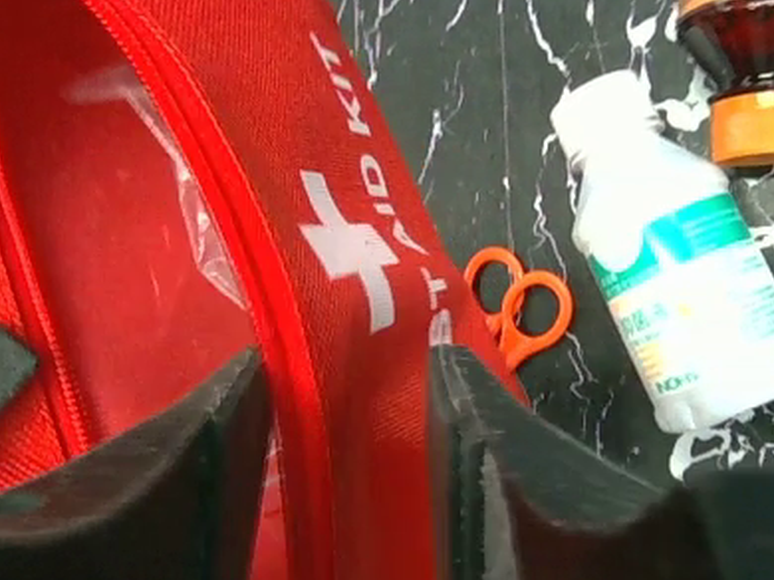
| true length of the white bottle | 9.8 centimeters. |
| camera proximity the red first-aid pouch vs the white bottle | The red first-aid pouch. |
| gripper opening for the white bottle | 4.1 centimeters. |
